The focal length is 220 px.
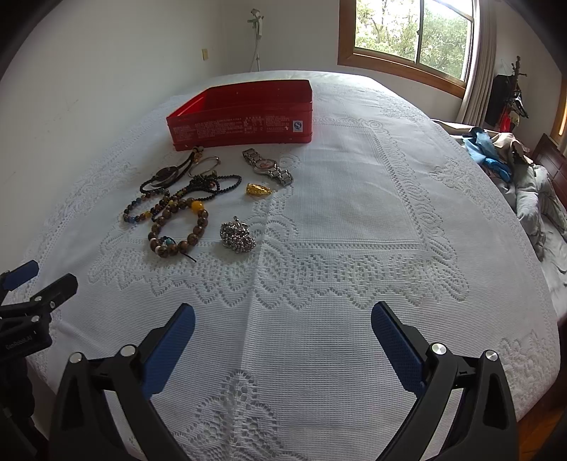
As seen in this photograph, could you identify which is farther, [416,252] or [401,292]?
[416,252]

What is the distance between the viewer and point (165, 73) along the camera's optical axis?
0.684m

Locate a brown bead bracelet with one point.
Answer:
(179,227)

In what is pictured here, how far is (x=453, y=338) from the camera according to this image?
124 mm

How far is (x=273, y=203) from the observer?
0.228 m

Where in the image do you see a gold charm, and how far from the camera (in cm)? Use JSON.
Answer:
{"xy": [258, 189], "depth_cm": 23.8}

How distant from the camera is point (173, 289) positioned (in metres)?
0.169

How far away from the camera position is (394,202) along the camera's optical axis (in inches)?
8.79

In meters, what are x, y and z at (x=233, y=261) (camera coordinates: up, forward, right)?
(-0.017, 0.186, -0.043)

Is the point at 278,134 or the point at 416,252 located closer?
the point at 416,252

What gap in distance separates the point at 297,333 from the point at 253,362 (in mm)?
37

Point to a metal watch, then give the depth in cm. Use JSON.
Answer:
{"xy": [268, 167], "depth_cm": 26.3}

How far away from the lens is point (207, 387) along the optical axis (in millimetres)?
119

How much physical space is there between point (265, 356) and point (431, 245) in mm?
186

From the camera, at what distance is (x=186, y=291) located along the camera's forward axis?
0.549ft

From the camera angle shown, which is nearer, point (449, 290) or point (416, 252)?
point (449, 290)

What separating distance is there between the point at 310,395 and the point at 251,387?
1.54 inches

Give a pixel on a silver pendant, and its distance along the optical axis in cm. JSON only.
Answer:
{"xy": [237, 238], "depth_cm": 19.0}

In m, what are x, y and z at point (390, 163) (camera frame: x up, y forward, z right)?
(0.114, 0.276, 0.157)

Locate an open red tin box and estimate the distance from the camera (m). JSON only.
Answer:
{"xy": [245, 121], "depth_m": 0.292}

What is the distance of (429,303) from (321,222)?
12.7 cm

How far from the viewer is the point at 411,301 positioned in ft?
0.493
